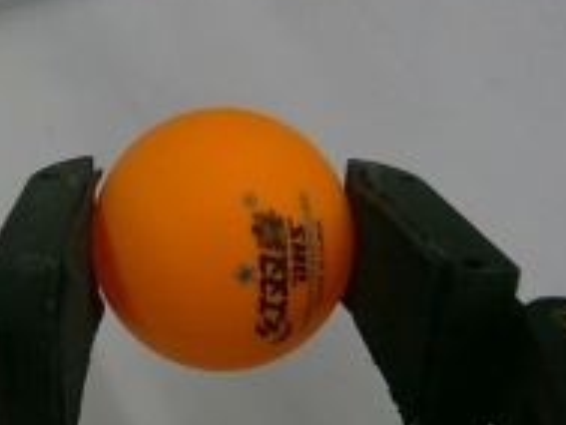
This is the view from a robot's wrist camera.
<question>How far is the spot at [103, 360] from me, looking through this camera, in centimetres? Leave out the unit.</question>
<answer>17.1</answer>
<question>How far is the spot at [444, 145] from me, looking through this camera, in centimetres? Leave out the unit.</question>
<answer>23.2</answer>
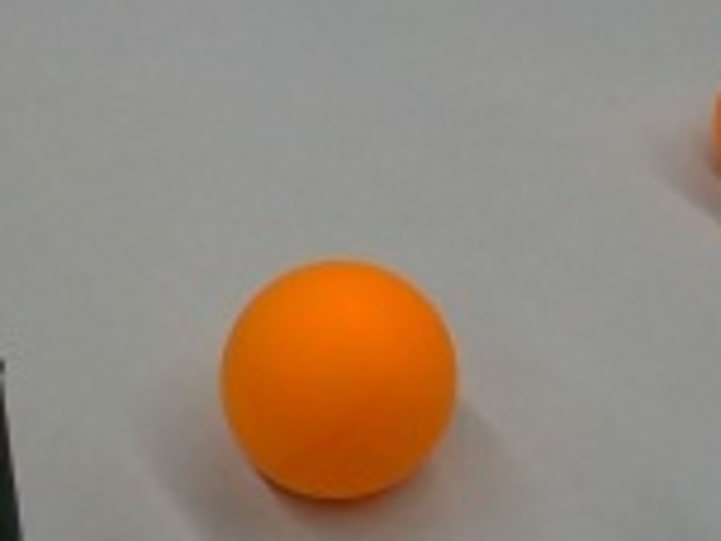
<question>How far is the spot at [581, 158] from me, looking through this camera, in centimetres? Leave out the unit.</question>
<answer>26.1</answer>
<question>How far is the spot at [647, 306] from me, looking through this camera, in centimetres? Leave out the unit.</question>
<answer>22.4</answer>
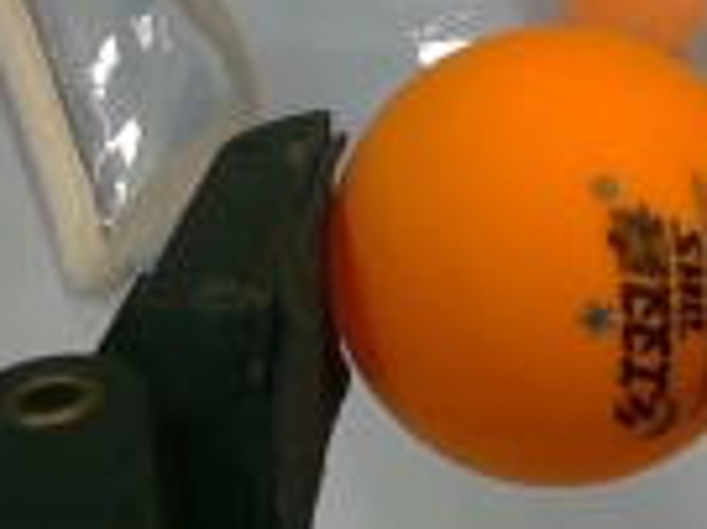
<question>How far is the spot at [573, 285] from me, looking through this camera, in centimetres? Leave out the unit.</question>
<answer>7.6</answer>
<question>How far is the spot at [657, 34] from me, looking through this camera, in centimetres? Leave out the unit.</question>
<answer>28.2</answer>
